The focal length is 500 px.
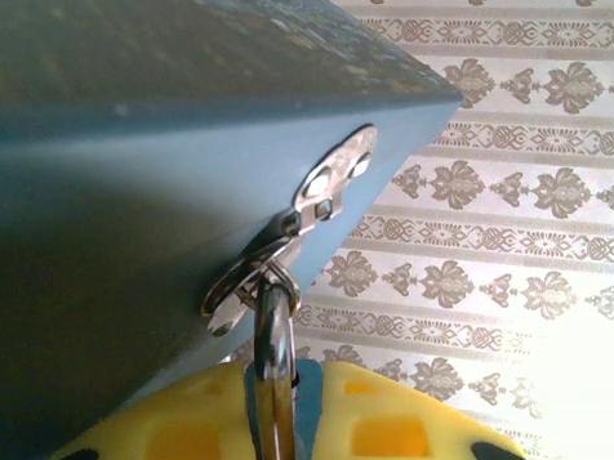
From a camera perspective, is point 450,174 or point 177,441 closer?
point 177,441

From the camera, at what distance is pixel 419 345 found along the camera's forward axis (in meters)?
0.74

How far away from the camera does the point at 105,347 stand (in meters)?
0.07

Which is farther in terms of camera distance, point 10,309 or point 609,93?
point 609,93

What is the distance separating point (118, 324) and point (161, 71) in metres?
0.03

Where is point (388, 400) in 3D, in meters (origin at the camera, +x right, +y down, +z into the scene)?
(0.012, 0.025, 0.077)

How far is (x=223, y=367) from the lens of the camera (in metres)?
0.09

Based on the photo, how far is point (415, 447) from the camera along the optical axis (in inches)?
2.69

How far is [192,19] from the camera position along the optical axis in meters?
0.07

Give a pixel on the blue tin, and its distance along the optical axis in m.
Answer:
[50, 152], 0.037 m

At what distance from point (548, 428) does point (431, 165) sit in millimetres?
398

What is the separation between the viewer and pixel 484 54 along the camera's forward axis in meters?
0.69

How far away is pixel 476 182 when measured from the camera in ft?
2.32

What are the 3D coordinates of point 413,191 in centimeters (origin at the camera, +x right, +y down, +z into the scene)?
(14.9, -5.5, 71.9)

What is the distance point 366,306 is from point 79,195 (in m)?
0.72

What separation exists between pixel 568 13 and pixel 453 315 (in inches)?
17.09

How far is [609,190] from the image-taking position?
0.68 meters

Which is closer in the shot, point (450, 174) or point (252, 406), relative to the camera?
point (252, 406)
